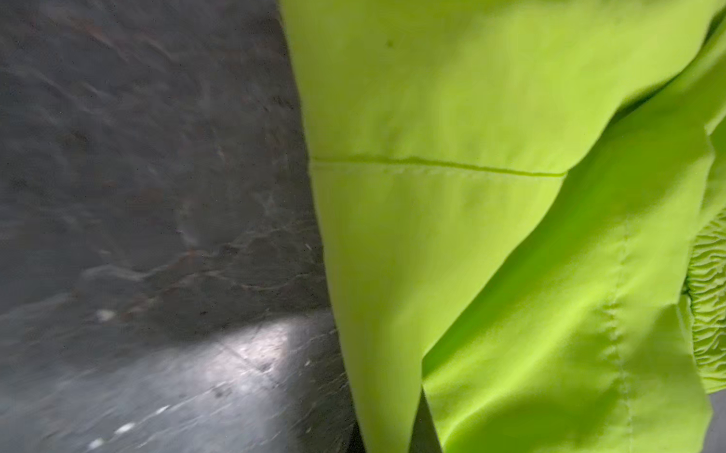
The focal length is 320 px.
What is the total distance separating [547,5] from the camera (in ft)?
0.22

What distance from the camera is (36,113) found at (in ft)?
0.25

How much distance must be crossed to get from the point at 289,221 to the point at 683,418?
145mm

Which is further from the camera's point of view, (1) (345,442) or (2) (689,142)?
(1) (345,442)

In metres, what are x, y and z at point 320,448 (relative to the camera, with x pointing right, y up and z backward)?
(-0.016, -0.080, -0.129)

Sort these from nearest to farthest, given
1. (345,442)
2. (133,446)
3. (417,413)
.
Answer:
(417,413)
(133,446)
(345,442)

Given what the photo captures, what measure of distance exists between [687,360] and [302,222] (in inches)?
5.51

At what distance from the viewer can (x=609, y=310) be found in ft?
0.34

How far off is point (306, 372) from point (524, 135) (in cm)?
10.0

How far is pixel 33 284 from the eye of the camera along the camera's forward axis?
0.09 meters

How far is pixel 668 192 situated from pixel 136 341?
0.16 metres

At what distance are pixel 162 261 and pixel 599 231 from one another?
126 mm

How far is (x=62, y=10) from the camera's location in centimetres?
7.3

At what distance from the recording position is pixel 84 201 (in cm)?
8.4

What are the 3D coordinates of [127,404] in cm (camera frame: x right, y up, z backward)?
(-6.5, -4.7, -10.0)

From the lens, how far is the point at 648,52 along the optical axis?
83 mm

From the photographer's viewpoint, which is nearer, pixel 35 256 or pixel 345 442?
pixel 35 256

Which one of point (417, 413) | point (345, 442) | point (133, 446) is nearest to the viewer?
point (417, 413)

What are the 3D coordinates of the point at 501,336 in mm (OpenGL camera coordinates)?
(44, -32, -99)

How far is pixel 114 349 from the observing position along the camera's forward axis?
0.10 metres

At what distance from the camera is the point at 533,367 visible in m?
0.10

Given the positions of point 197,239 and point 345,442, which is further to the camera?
point 345,442

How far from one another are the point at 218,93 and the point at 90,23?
0.085ft
